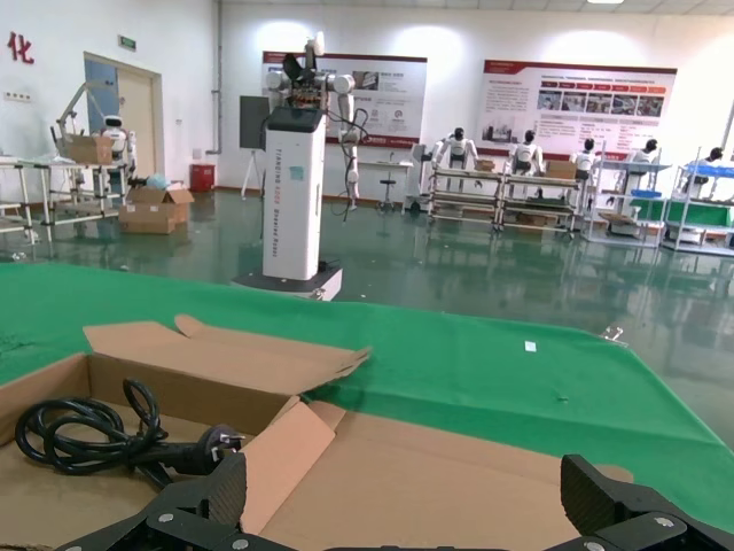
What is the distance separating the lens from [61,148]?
185.89 inches

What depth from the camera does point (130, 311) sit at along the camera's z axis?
0.724 meters

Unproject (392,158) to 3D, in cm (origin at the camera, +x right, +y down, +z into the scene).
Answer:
(35.0, -179.0, 675.4)

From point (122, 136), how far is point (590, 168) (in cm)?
568.6

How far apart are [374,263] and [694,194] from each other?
392.7cm

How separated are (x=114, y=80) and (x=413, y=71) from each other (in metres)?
3.892

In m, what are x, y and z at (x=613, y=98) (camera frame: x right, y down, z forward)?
(3.335, -2.467, 6.094)

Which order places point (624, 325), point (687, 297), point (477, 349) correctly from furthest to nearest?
point (687, 297), point (624, 325), point (477, 349)

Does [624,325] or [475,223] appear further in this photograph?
[475,223]

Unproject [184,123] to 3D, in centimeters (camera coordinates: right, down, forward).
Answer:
(-265.8, -222.0, 640.5)

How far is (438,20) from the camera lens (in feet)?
20.353

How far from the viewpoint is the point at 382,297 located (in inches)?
129.55

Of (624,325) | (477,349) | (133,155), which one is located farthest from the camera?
(133,155)

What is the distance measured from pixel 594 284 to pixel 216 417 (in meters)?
4.091

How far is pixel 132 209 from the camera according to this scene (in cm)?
483.2

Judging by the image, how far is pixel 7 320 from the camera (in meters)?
0.649

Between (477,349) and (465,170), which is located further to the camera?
(465,170)

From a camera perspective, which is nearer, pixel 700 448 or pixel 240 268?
pixel 700 448

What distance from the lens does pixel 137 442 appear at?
368 millimetres

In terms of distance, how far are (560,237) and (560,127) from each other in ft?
5.513

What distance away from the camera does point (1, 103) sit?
4.315m

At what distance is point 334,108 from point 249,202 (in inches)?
170.06

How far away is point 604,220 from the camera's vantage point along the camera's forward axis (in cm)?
596.9
